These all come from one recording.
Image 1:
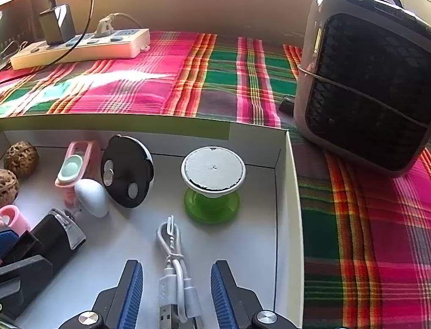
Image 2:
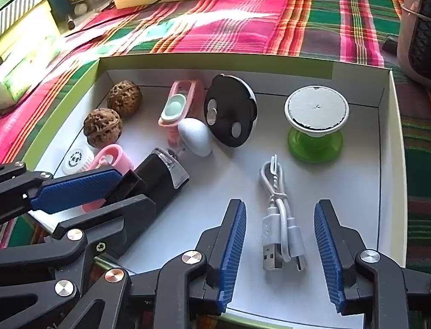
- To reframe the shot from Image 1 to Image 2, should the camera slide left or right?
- Left.
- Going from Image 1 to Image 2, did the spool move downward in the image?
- No.
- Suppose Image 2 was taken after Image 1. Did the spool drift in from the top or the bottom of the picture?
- The bottom.
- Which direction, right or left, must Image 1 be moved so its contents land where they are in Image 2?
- Right.
